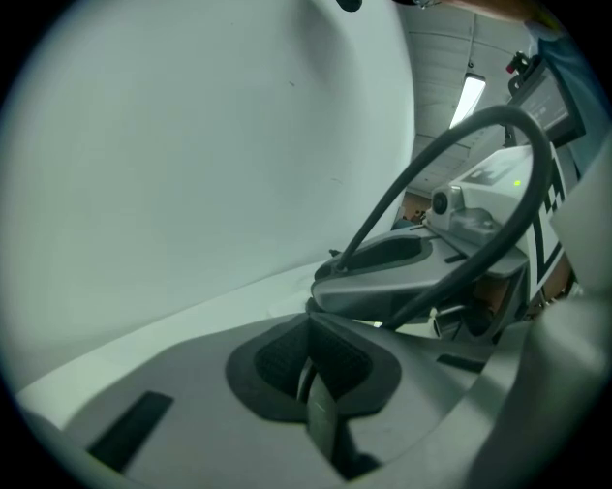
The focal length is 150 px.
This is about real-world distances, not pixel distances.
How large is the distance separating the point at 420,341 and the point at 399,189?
0.291 ft

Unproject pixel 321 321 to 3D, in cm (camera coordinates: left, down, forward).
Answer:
(-1.0, 5.1, 9.0)

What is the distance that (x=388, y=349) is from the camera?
58mm

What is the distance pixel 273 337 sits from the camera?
72 millimetres

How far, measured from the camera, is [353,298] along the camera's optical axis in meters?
0.072

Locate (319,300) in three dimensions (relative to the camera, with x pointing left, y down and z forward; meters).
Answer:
(-0.008, 0.034, 0.085)

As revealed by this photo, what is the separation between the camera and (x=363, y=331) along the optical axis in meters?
0.076

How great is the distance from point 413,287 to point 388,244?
5.8 cm

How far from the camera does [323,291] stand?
8.2cm

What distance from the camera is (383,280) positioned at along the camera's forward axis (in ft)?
0.225

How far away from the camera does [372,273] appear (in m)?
0.077

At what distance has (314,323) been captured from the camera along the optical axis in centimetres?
9.3

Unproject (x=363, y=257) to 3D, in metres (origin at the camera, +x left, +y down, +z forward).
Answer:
(-0.049, 0.011, 0.118)

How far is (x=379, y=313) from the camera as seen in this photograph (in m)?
0.069

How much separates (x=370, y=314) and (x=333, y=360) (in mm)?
40

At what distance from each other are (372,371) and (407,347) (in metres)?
0.025
